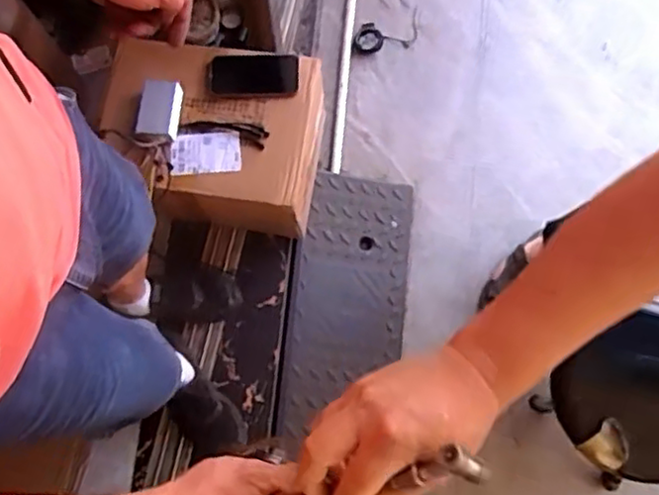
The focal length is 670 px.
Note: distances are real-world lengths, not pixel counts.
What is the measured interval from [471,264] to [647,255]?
3.445 feet

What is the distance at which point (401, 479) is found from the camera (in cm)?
44.9

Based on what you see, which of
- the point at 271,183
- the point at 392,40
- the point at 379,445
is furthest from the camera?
the point at 392,40

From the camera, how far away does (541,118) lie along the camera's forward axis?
1.62m

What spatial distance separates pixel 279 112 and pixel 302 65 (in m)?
0.10

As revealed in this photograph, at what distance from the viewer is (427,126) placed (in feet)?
5.03

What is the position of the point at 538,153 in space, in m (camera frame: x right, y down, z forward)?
(0.479, -0.219, 1.596)

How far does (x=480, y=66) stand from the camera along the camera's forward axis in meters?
1.63

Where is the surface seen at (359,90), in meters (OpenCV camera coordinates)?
(0.068, -0.366, 1.561)

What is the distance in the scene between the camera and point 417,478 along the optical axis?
1.464 ft

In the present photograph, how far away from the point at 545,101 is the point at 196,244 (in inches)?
34.95

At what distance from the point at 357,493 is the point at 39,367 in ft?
1.05

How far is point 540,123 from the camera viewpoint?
161.9 cm

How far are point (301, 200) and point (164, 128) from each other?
0.910 ft

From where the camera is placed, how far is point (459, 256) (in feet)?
4.94

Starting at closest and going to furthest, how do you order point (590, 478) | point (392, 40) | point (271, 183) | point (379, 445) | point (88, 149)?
point (379, 445)
point (88, 149)
point (271, 183)
point (590, 478)
point (392, 40)

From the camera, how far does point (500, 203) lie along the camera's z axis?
60.03 inches

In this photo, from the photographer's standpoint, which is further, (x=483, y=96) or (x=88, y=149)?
(x=483, y=96)

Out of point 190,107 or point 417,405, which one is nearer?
point 417,405

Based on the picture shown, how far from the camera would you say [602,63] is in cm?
163.0

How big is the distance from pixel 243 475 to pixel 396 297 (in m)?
0.99

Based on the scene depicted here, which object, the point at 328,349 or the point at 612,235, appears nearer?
the point at 612,235

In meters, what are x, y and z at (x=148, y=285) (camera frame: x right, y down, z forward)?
(-0.357, 0.074, 1.302)
